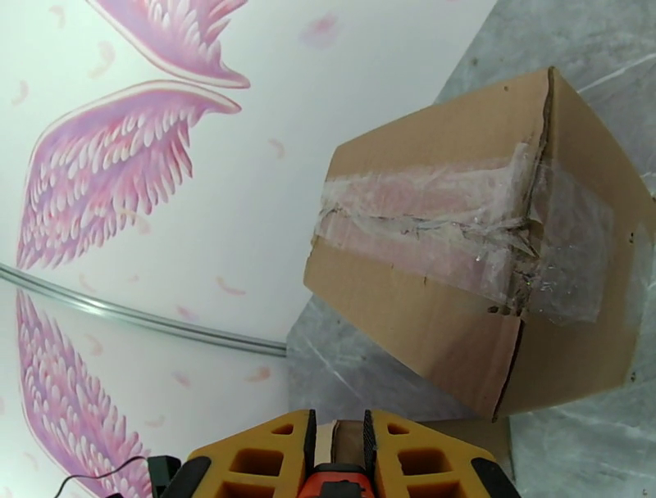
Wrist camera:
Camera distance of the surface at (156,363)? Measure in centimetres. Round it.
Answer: approx. 72 centimetres
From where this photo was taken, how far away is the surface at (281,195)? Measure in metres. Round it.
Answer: approx. 0.59 metres
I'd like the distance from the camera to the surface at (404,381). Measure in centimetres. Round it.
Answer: approx. 39 centimetres
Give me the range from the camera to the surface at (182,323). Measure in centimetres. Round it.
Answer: approx. 81 centimetres
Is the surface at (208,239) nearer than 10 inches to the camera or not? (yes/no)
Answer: no
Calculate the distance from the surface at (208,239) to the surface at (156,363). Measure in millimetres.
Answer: approx. 364 millimetres
